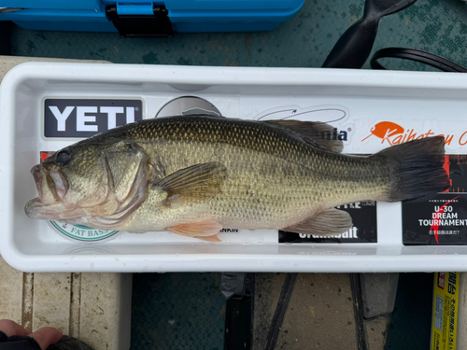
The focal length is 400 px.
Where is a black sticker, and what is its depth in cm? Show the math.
Position in the image: (88, 116)
Opposite edges: (44, 120), (142, 110)
Size in pixels = √((142 − 44)² + (120 − 110)²) = 99 px
Physical size ≈ 10.3 cm
Depth = focal length × physical size ÷ size in pixels = 400 × 10.3 ÷ 99 = 41.6 cm
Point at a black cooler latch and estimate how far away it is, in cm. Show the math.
Position in the image: (142, 22)
Opposite edges: (107, 17), (171, 25)
Size in pixels = √((171 − 107)² + (25 − 17)²) = 64 px
Physical size ≈ 7.3 cm
Depth = focal length × physical size ÷ size in pixels = 400 × 7.3 ÷ 64 = 45.6 cm
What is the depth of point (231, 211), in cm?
37.1
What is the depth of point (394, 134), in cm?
44.0
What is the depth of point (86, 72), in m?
0.387
